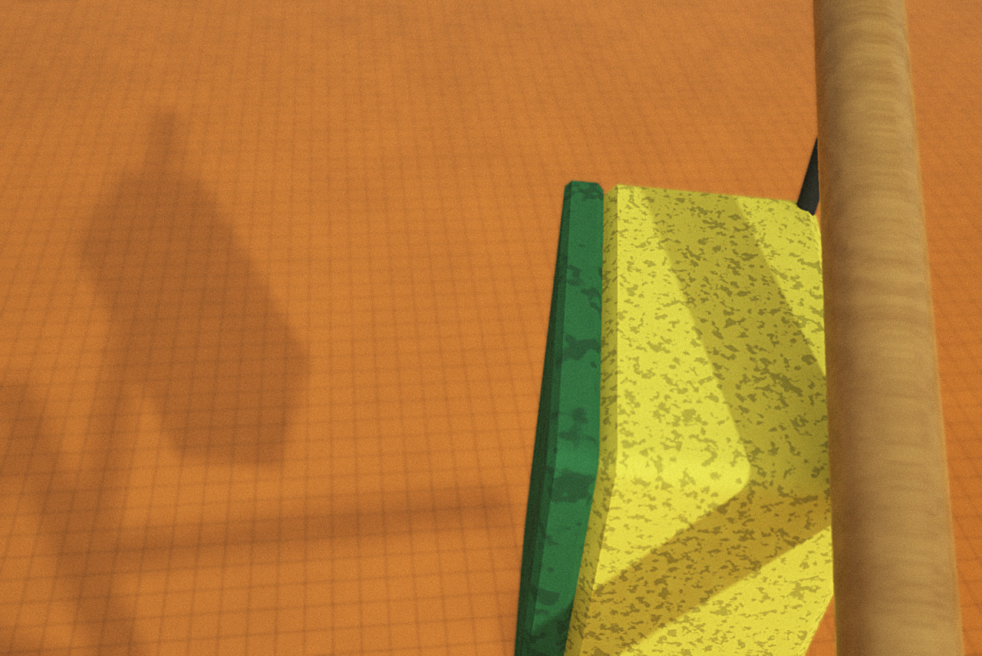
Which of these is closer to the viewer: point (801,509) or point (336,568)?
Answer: Point (801,509)
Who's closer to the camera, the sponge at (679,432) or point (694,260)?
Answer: The sponge at (679,432)
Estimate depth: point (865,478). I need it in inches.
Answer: Around 4.3 inches
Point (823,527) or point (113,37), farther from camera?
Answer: Point (113,37)
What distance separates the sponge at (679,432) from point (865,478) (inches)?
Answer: Around 0.9 inches
